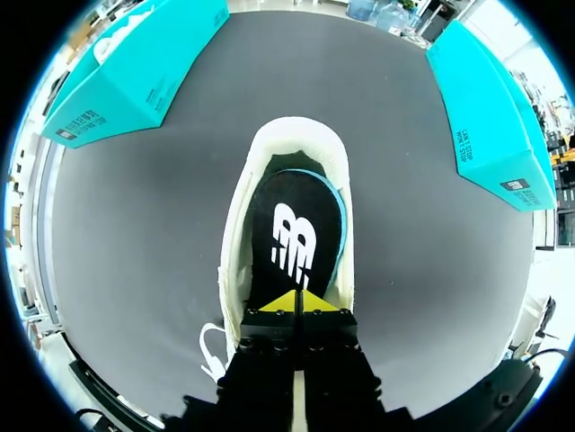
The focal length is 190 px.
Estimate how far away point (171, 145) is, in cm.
17.9
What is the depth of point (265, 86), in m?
0.19
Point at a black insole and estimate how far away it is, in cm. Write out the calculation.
Location: (306, 229)
Edges: (251, 239), (340, 241)
Apparent size = √((340 - 251)² + (241 - 239)²) = 89 px
Actual size ≈ 5.1 cm
Depth = focal length · actual size / apparent size = 190 · 5.1 / 89 = 10.9 cm
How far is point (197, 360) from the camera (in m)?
0.17
